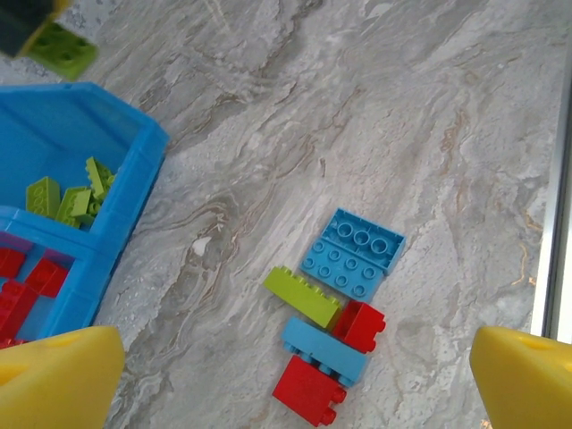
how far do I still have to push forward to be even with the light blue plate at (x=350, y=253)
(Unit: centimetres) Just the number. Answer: 18.1
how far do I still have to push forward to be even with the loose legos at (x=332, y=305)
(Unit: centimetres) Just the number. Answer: 14.2
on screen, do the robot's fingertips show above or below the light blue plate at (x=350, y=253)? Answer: below
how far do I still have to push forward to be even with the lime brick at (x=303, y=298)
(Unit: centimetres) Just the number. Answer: 15.1
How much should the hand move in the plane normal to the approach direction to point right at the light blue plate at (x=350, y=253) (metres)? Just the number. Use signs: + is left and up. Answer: (-0.047, -0.082)
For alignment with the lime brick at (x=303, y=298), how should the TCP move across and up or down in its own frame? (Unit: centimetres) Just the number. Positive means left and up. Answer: (-0.7, -10.5)
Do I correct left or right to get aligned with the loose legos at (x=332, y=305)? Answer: right
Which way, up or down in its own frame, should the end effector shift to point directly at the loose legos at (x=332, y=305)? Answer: down
